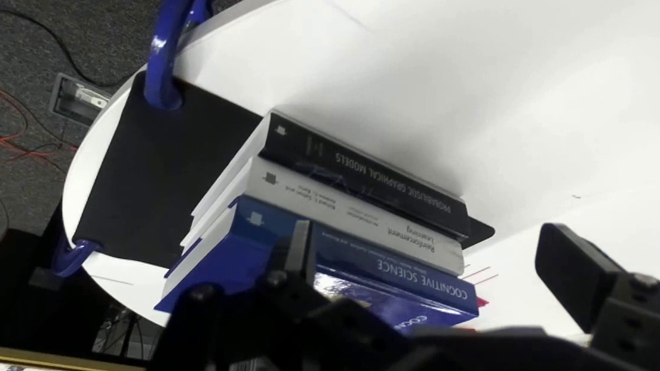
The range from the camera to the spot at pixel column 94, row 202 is 47.9 centimeters.
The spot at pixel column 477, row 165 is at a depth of 40.3 centimeters.
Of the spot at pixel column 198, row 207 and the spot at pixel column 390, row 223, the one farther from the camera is the spot at pixel column 198, row 207.
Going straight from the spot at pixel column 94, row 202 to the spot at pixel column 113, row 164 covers 8.9 centimeters.
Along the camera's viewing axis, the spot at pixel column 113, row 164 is 41.9 centimeters out.
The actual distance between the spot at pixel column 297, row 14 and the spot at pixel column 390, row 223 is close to 19.6 centimeters.
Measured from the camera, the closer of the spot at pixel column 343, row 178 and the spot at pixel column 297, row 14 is the spot at pixel column 297, row 14.
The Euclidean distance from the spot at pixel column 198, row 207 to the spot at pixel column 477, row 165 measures 30.5 centimeters.
